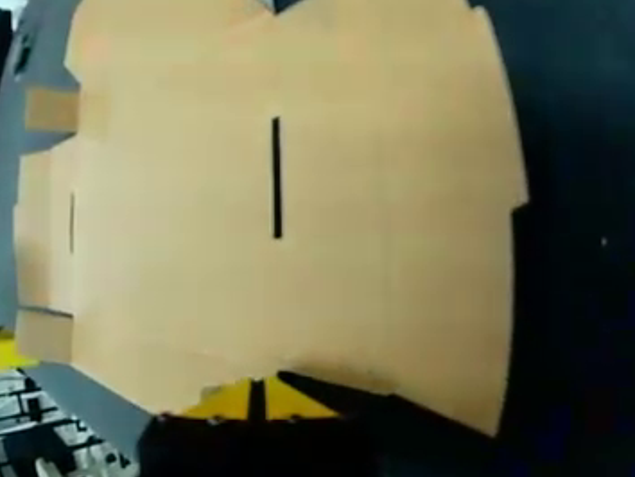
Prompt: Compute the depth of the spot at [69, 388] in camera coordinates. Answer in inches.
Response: Somewhere near 9.5 in.

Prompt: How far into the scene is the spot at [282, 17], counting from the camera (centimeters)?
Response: Somewhere near 13.2 cm.

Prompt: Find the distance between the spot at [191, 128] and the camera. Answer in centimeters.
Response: That's 15.9 cm.

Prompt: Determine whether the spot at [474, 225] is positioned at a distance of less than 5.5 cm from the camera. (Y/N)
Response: N

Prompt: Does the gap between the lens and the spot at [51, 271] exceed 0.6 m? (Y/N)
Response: N

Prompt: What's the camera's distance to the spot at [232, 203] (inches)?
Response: I'd estimate 5.6 in.

